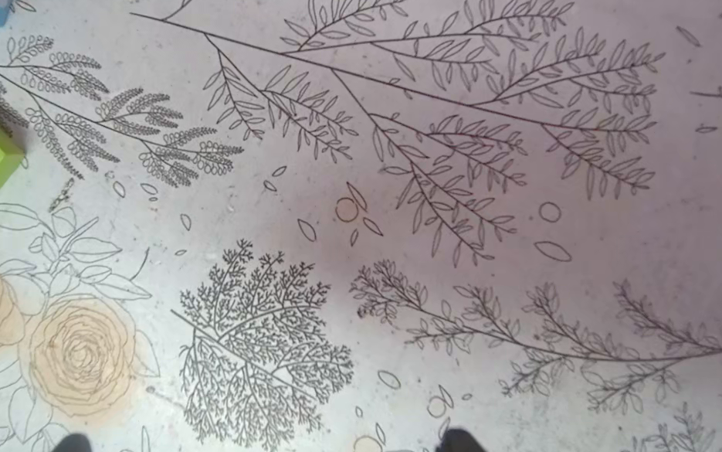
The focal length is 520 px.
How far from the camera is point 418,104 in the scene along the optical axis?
16.9 centimetres

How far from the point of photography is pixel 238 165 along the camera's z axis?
0.166 metres

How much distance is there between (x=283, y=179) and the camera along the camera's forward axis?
0.549 ft

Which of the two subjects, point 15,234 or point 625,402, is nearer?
point 15,234

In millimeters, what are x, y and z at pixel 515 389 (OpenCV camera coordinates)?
(46, 47, 181)

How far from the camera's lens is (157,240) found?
0.165 m

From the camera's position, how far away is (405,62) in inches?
6.60

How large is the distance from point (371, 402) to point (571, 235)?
0.079 meters

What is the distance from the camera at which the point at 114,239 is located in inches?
6.44

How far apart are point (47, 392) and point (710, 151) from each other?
22.4 centimetres

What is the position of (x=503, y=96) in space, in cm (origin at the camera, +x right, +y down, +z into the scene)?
(4.3, -3.9, 17.2)

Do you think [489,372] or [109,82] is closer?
[109,82]

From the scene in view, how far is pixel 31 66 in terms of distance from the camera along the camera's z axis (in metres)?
0.155

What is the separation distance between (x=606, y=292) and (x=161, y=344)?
5.58 inches

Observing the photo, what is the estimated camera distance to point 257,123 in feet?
0.541

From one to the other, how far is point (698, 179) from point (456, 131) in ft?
0.239

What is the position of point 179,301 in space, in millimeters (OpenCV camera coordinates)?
(-61, 23, 168)

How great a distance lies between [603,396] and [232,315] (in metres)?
0.118

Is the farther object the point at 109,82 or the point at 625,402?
the point at 625,402

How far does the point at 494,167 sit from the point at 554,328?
0.050 meters

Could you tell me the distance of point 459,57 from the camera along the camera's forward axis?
16.9cm
